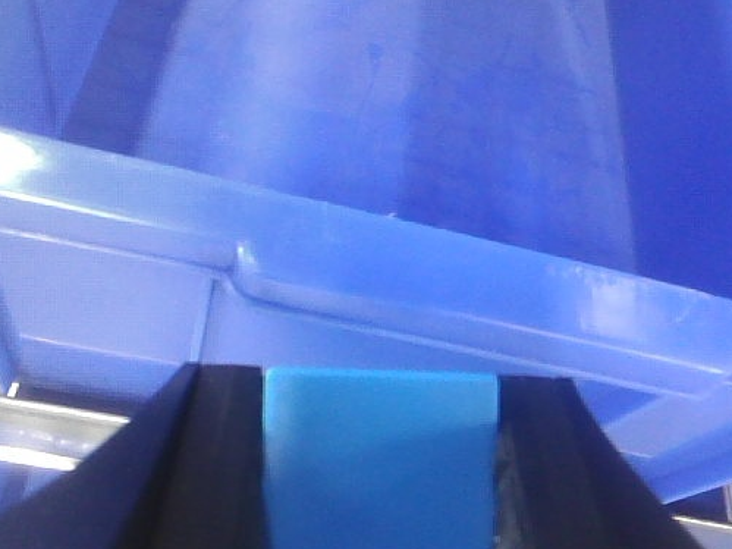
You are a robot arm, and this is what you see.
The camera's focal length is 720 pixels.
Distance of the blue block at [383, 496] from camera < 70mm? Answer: no
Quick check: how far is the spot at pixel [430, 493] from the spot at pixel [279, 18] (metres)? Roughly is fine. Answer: roughly 0.38m
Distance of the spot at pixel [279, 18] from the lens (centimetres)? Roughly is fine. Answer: roughly 43cm
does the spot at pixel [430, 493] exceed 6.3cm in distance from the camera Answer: yes
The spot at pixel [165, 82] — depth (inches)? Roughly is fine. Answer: roughly 15in
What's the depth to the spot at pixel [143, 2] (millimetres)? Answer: roughly 406mm
